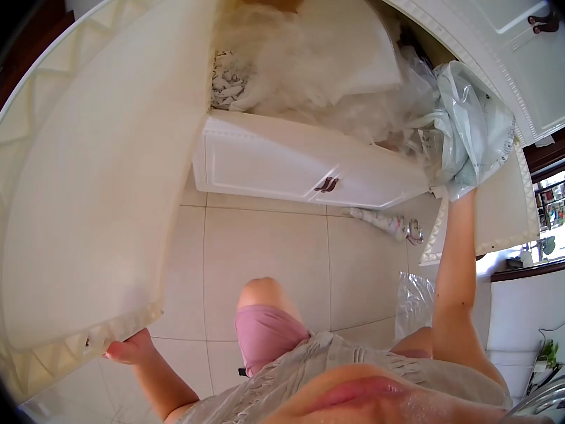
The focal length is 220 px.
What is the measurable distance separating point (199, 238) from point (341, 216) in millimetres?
585

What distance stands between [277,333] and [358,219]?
66.6cm

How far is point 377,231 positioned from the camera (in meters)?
0.975

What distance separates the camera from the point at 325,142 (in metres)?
0.495

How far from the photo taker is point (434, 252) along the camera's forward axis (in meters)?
0.425

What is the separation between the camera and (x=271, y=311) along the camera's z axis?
16.81 inches

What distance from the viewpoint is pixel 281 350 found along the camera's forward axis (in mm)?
408

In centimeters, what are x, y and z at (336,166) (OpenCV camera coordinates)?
(15.5, -13.4, 60.7)

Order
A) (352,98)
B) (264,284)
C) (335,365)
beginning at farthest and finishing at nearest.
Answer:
1. (264,284)
2. (352,98)
3. (335,365)

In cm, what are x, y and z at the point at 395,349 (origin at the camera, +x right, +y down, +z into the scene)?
(37.8, 46.5, 55.2)

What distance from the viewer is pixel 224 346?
68.1 cm

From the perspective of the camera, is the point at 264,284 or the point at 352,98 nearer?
the point at 352,98

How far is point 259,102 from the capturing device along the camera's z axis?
0.406 m

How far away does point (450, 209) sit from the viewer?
333 millimetres

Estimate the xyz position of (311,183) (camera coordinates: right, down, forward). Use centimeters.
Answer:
(9.5, -9.3, 71.1)

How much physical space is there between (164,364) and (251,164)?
1.739 feet

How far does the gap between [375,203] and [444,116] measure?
649 mm

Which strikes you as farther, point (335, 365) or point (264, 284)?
point (264, 284)

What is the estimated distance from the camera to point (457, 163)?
297 mm

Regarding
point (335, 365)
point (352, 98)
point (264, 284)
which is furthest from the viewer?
point (264, 284)

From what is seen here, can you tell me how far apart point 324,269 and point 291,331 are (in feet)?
1.489

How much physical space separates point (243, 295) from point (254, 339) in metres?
0.102
